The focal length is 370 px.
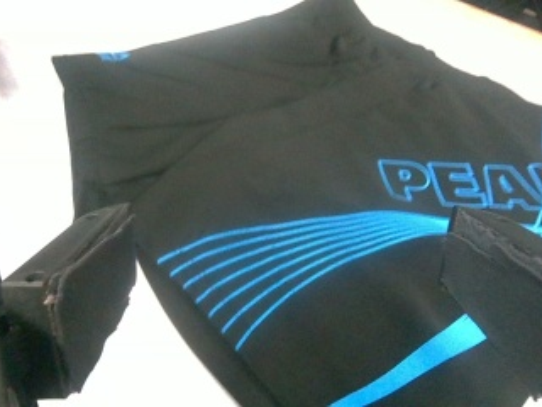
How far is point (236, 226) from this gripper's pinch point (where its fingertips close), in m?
0.098

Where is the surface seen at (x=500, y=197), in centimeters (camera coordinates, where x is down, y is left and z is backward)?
(-0.4, -14.7, -24.4)

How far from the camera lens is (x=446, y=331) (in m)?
0.182

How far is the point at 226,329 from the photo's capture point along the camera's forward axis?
17.8 cm

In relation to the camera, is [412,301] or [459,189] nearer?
[412,301]

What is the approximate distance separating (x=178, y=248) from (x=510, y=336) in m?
0.155

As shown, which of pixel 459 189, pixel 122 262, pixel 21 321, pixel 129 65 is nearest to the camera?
pixel 21 321

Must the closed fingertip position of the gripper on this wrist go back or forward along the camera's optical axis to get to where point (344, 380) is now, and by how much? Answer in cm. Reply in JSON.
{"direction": "forward", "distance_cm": 5.3}

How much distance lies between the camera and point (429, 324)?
0.184 meters

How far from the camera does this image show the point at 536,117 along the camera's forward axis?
0.298m

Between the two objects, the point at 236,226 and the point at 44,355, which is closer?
the point at 44,355

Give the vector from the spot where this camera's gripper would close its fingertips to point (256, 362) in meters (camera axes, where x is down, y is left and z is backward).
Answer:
(0.067, 0.009, -0.057)

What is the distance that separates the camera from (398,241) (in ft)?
0.703

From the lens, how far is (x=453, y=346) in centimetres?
17.7

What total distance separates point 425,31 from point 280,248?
32.9 cm

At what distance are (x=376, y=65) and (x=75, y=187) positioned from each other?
273 millimetres

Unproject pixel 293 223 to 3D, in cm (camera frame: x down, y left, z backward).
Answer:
(1.1, -1.3, -21.7)

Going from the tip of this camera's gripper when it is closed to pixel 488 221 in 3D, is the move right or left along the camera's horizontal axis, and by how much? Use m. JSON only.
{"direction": "right", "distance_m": 0.045}

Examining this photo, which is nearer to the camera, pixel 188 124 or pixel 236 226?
pixel 236 226

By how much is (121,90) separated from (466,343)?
0.304m

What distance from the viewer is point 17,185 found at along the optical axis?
0.778 feet

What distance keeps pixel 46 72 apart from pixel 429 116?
13.27 inches

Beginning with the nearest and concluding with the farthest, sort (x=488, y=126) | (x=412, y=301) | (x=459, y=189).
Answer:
(x=412, y=301) < (x=459, y=189) < (x=488, y=126)

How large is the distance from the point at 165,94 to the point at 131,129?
0.174 ft

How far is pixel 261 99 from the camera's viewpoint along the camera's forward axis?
0.985 feet

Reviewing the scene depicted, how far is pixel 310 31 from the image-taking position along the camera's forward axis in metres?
0.383

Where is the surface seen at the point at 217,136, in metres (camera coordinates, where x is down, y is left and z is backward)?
(-0.047, 0.037, -0.255)
